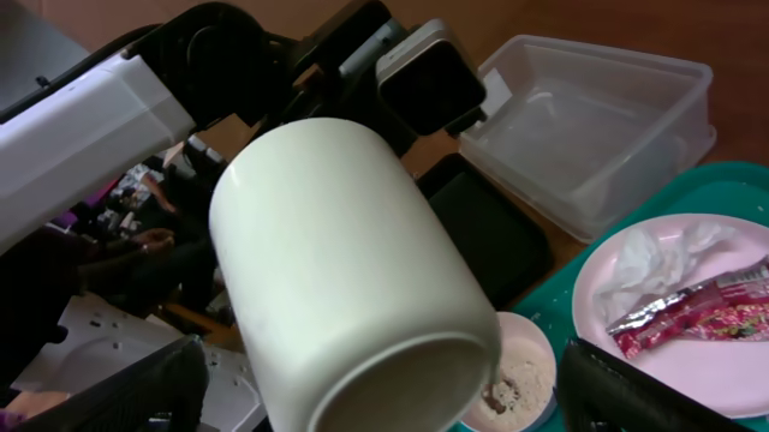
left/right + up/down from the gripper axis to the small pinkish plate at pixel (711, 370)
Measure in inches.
right: 10.5 in, then down: 6.8 in

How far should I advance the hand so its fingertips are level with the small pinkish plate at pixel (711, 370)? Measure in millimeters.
161 mm

